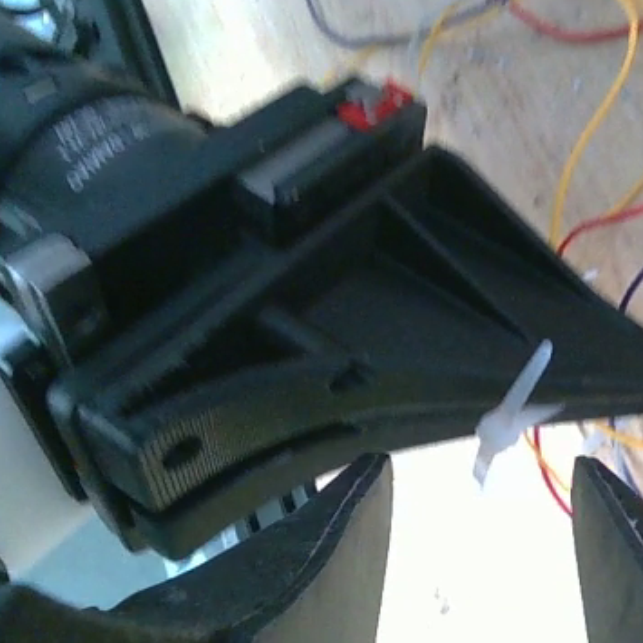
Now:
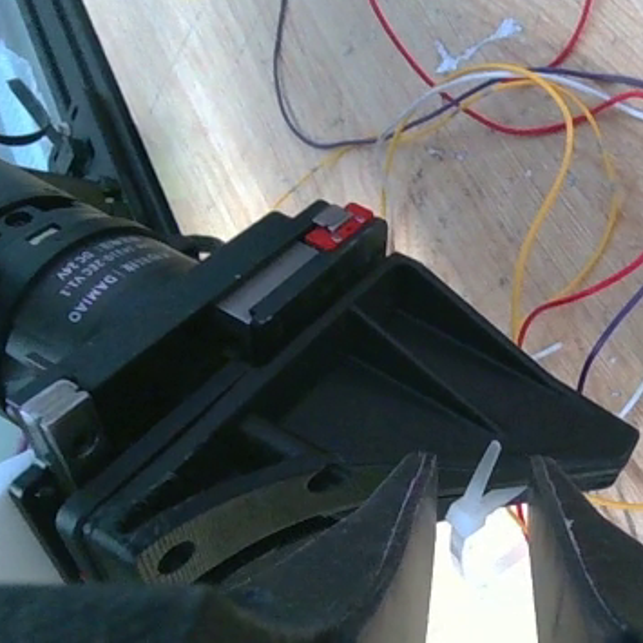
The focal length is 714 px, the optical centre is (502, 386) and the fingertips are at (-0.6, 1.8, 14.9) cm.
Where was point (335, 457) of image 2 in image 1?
[361, 357]
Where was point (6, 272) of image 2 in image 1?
out of view
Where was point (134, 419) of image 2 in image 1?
[140, 295]
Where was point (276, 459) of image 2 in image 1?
[296, 354]
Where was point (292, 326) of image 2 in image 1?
[318, 212]
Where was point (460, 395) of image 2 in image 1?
[498, 304]
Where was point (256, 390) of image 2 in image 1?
[276, 276]
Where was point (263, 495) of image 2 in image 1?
[281, 392]
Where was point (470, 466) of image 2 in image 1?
[507, 377]
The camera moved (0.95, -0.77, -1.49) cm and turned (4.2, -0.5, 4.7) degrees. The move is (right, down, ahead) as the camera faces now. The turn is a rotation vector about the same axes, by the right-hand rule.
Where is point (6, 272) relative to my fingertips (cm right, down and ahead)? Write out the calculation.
Match in image 1: out of view, so can't triangulate
Estimated depth ≈ 16.1 cm
Right of the camera = (x - centre x) * depth / focal length = (6 - 502) * 16.1 / 714 = -11.2 cm
Down from the camera = (y - centre y) * depth / focal length = (272 - 386) * 16.1 / 714 = -2.6 cm
From the fingertips = (right, down, depth) - fingertips = (-11.2, -2.6, 16.1) - (-0.6, 1.8, 14.9) = (-10.6, -4.4, 1.2) cm
Between the fingers? no
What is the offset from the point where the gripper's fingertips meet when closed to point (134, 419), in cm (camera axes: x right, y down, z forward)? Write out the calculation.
Match in image 1: (140, 295)
Lens distortion: small
Without the rotation = (140, 295) rotated by (-4.2, 0.5, -4.7) degrees = (146, 377)
Shift in y = 377 - 419 = -42 px
Pixels from centre = 377 - 386 = -9 px
Depth = (focal length * move down - pixels from centre * move ahead) / shift = (714 * (-0.77) - (-9) * (-1.49)) / (-42) = (-549.78 - 13.41) / (-42) = -563.19 / (-42) = 13.4 cm
Right of the camera = (x - centre x) * depth / focal length = (134 - 502) * 13.4 / 714 = -6.9 cm
Down from the camera = (y - centre y) * depth / focal length = (419 - 386) * 13.4 / 714 = 0.6 cm
From the fingertips = (right, down, depth) - fingertips = (-6.9, 0.6, 13.4) - (-0.6, 1.8, 14.9) = (-6.3, -1.2, -1.5) cm
Between the fingers? no
